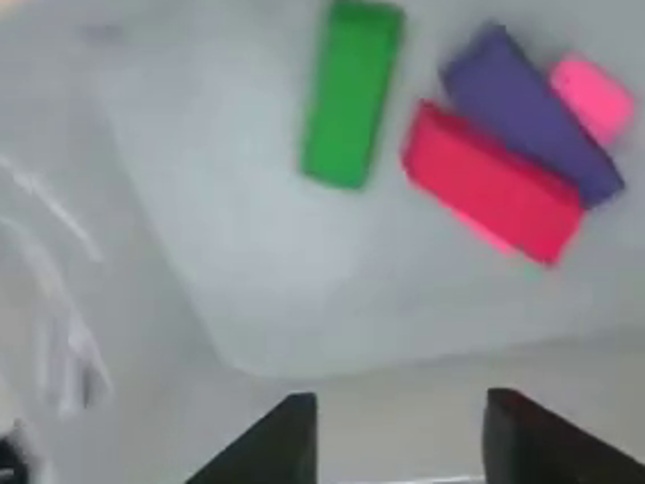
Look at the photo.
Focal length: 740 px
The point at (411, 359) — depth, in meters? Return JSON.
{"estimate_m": 0.228}

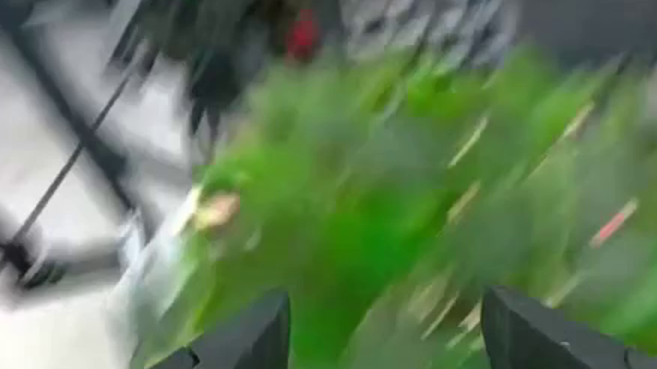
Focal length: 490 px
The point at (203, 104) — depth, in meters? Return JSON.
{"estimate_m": 0.286}

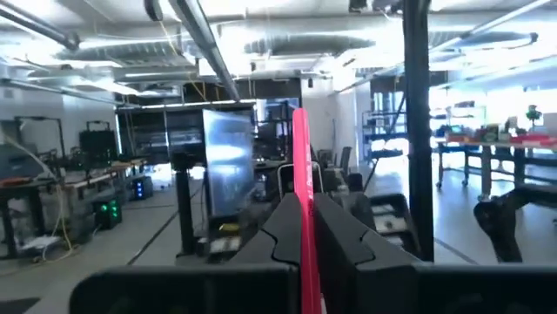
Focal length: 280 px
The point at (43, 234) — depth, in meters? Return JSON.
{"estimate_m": 3.884}

